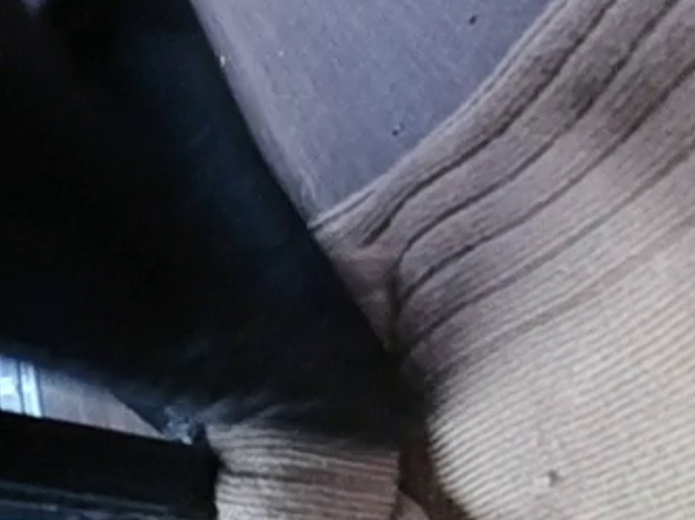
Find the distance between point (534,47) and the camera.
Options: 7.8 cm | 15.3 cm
7.8 cm

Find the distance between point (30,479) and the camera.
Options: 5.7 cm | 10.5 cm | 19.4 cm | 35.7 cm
5.7 cm

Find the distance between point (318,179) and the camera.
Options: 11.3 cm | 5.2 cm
11.3 cm

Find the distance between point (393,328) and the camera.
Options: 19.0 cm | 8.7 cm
8.7 cm

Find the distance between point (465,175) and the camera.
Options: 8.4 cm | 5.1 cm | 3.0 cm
8.4 cm

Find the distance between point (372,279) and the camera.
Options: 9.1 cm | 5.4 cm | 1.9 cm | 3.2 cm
9.1 cm

